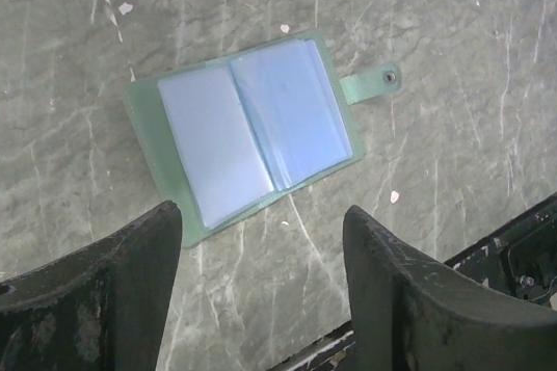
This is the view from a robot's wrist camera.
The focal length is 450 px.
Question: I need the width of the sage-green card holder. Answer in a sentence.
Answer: I'd say 10.0 cm.

